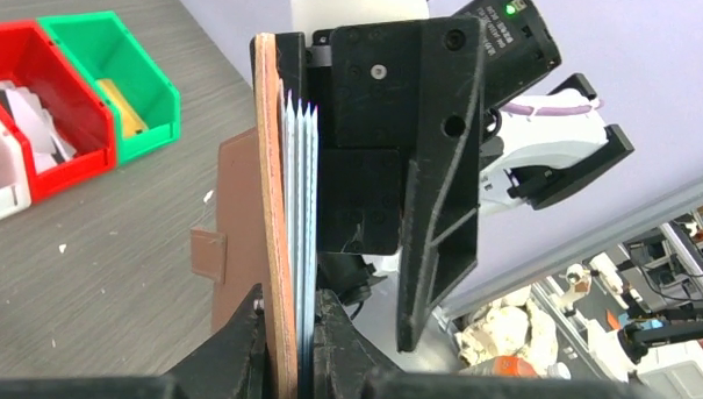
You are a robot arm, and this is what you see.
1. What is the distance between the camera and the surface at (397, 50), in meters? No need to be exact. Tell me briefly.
Roughly 0.2 m from the viewpoint.
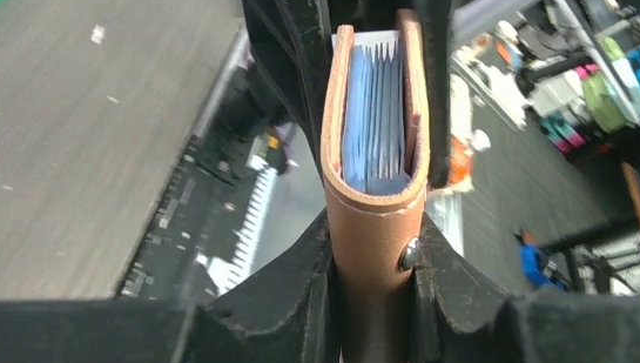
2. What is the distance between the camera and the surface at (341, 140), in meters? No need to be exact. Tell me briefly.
Roughly 0.1 m from the viewpoint.
